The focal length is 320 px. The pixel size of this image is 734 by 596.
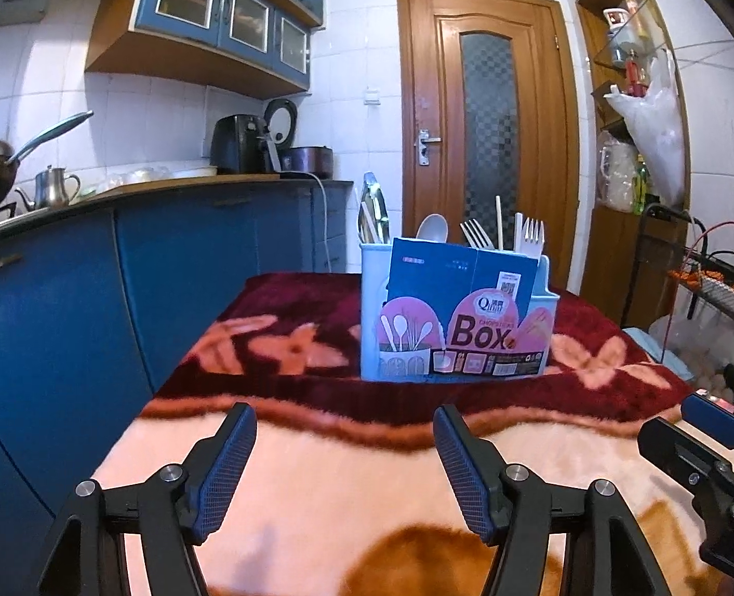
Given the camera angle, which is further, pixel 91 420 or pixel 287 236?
pixel 287 236

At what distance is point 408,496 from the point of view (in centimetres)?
15.4

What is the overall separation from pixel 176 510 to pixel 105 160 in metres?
1.208

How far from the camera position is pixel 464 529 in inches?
5.14

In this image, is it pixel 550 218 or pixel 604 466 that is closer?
pixel 604 466

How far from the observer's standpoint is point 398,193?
151.6 cm

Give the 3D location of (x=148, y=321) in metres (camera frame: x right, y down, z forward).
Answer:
(-0.461, 0.040, 0.563)

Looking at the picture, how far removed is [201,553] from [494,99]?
1680 millimetres

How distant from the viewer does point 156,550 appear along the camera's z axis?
0.128 ft

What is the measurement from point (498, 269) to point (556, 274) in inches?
55.70

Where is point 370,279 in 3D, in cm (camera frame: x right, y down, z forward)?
(0.3, -1.5, 25.8)

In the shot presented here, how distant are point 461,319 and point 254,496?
0.194 meters

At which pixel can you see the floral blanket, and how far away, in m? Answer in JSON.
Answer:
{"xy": [355, 483], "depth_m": 0.163}

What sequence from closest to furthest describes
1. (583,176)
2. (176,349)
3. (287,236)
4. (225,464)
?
(225,464), (176,349), (287,236), (583,176)

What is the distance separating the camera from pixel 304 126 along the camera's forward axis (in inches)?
59.64

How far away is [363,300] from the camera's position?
266 millimetres

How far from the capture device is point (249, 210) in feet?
2.823

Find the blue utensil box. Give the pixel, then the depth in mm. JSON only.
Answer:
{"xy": [456, 314], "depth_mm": 244}

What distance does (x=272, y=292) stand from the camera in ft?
1.562
